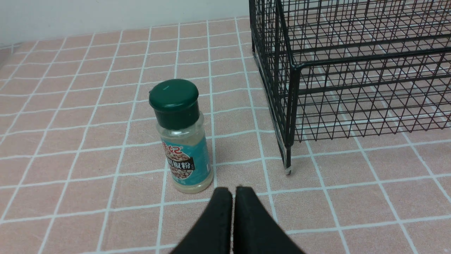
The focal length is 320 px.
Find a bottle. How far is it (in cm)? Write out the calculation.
Pixel: (183, 138)
Endpoints: (161, 142), (204, 129)
Apparent size = √((204 − 161)² + (142 − 129)²) = 45 px
True size ≈ 3.4 cm
Distance = focal length × true size ÷ apparent size = 320 × 3.4 ÷ 45 = 24.2 cm
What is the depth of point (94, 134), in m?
0.353
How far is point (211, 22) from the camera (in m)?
0.541
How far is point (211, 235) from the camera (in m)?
0.079
